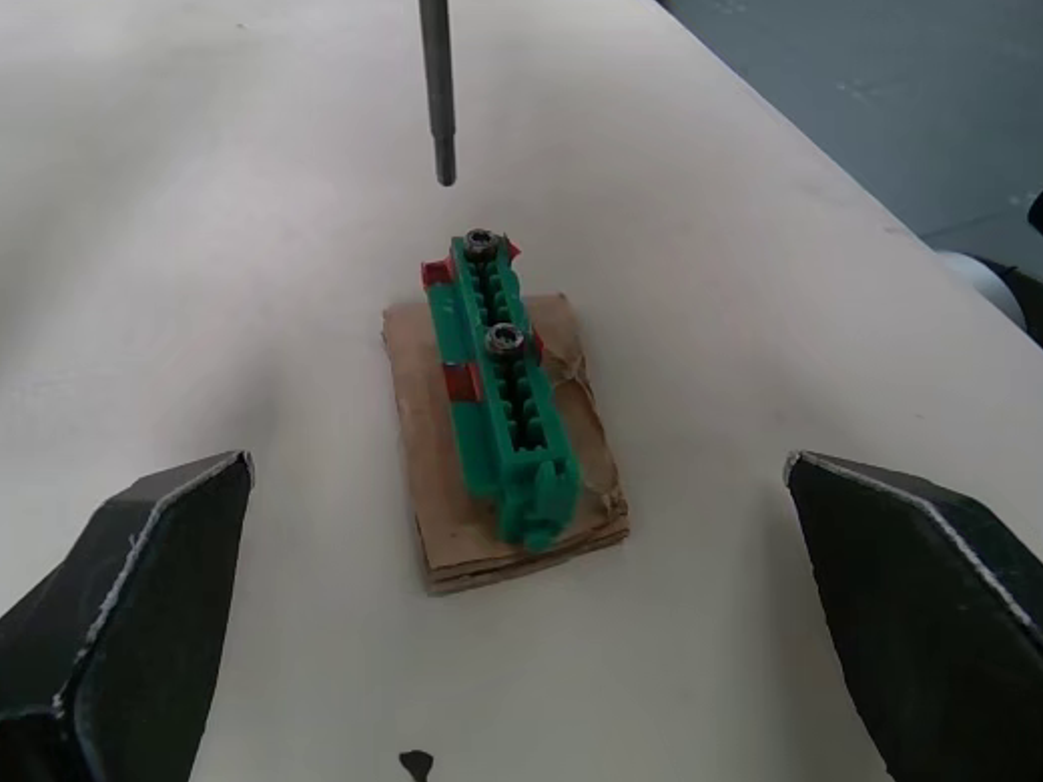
Q: I'm curious how wide the green block at x=510, y=432 is. Answer in cm.
A: 1.4 cm
Q: Work out how far the green block at x=510, y=432 is from the camera's viewpoint. Answer in cm.
A: 9.9 cm
Q: Say the depth of the brown card at x=466, y=556. Answer in cm.
A: 10.0 cm
